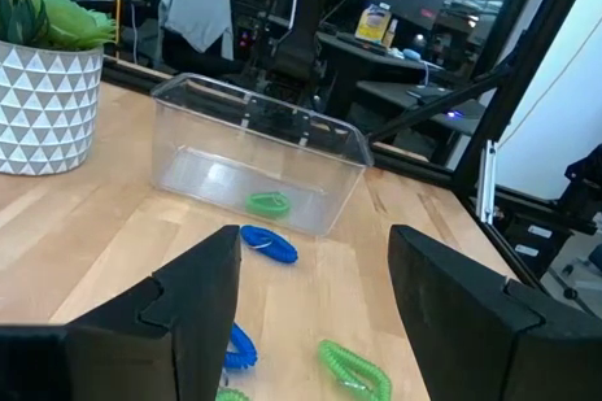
(1) the move from the green keychain at (352, 369) to the white patterned pot at (21, 90) in camera left/right, up/down, forward/back? Measure in metres.
Solution: left: 0.280 m, up: 0.217 m and forward: 0.058 m
(2) Should the potted plant at (26, 38) go left or right if it is to be horizontally centred in this photo?
Solution: right
(3) Against the potted plant at (26, 38), is the green keychain at (352, 369) down or up in the picture?
Solution: down
(4) Would a 0.21 m advance along the gripper axis leave the fingertips short of the level of the potted plant at (26, 38)?
Solution: yes
